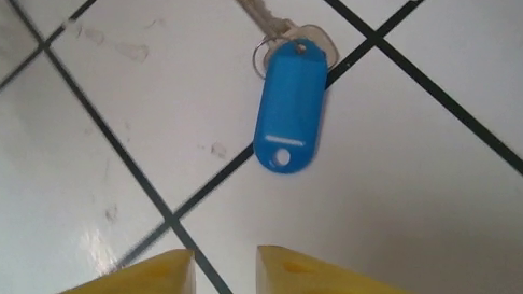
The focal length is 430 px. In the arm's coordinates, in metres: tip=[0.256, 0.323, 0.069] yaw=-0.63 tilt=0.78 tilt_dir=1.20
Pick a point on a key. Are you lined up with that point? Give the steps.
Key: pixel (291, 103)
Spot straight below the gripper: (266, 258)
Gap right in the image ≈ 0.012 m
Gap up in the image ≈ 0.052 m
Image right, in the arm's axes = (cos(yaw), sin(yaw)) = (cos(-0.63), sin(-0.63)) = (0.808, -0.589)
Image up, in the arm's axes = (-sin(yaw), cos(yaw)) = (0.589, 0.808)
Move = gap right × image right + gap up × image up = 0.012 × (0.808, -0.589) + 0.052 × (0.589, 0.808) = (0.040, 0.035) m
Target = tip + move = (0.256, 0.323) + (0.040, 0.035) = (0.296, 0.358) m
Length of the move = √(0.040² + 0.035²) = 0.053 m
Lined up (within 0.02 m)? 0.053 ≥ 0.02, so no
